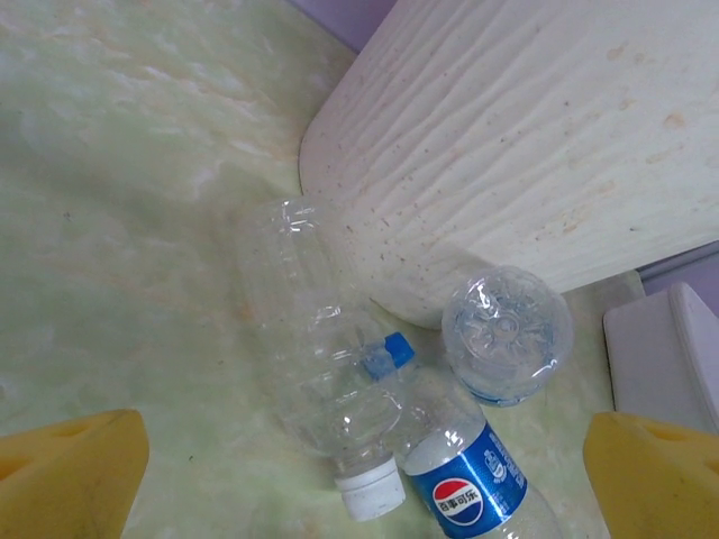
**To back off from the Pepsi bottle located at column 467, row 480, should the gripper slide right or left?**
left

**With this view, which vertical direction should the gripper go to line up with the white cap located at column 373, row 493?**
down

